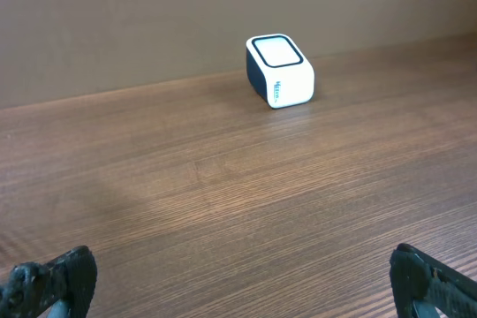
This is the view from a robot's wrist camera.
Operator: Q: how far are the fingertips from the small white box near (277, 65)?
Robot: 0.419 metres from the fingertips.
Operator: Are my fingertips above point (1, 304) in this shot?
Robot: Yes.
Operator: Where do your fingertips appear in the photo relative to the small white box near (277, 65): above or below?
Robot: The fingertips appear below the small white box near (277, 65) in the photo.
